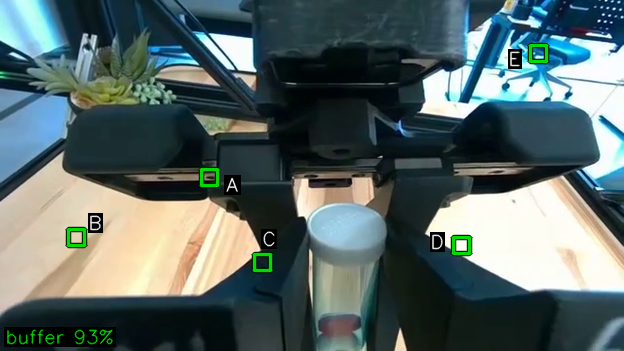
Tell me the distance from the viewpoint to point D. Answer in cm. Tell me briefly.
Looks like 36.1 cm.
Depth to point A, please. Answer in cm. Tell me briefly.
It's 11.3 cm away.
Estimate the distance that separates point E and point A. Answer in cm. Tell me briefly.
My estimate is 364.5 cm.
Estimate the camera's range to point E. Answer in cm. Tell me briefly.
Roughly 288.5 cm.
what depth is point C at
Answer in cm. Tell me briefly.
Roughly 7.2 cm from the viewpoint.
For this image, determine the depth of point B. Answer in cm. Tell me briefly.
It's about 31.1 cm away.
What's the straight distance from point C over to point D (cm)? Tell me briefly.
About 34.4 cm.
